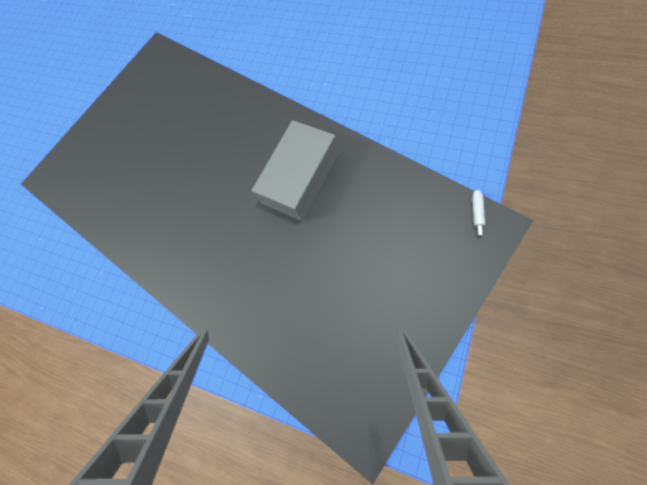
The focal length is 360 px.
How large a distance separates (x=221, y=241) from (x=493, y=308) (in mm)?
932

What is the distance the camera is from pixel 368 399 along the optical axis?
0.345 meters

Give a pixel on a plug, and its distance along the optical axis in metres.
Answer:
(478, 211), 0.370 metres

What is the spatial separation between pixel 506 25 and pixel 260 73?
1.041ft

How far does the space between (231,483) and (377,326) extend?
3.264ft

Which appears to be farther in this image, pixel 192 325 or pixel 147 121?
pixel 147 121

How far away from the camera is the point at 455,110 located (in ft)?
1.390

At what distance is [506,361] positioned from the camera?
3.391 ft

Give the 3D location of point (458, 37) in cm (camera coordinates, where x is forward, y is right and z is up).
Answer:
(45.4, 16.9, 25.9)

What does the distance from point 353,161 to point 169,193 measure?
23.5cm

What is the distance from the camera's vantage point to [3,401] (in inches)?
50.16

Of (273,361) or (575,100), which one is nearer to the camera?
(273,361)

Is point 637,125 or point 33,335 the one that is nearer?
point 637,125

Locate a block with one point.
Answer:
(297, 169)

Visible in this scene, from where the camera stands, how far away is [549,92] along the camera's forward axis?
1259 millimetres

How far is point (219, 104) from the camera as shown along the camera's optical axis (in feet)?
1.597

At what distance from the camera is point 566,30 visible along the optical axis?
4.329ft

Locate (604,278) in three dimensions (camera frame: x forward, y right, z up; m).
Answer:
(1.053, 0.822, -0.105)

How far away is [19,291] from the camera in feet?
1.495
